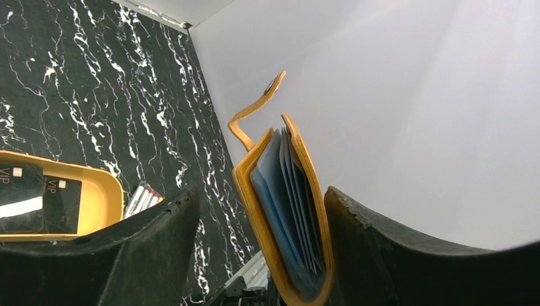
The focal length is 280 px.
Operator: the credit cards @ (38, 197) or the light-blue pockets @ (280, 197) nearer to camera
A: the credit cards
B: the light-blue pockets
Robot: B
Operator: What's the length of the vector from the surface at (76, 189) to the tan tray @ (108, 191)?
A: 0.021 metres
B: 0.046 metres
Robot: B
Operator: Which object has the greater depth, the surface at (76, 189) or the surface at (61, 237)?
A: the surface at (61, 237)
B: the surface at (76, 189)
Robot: B
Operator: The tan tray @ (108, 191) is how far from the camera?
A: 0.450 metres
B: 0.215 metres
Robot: A
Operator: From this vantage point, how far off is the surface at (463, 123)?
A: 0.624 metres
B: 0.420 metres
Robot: A
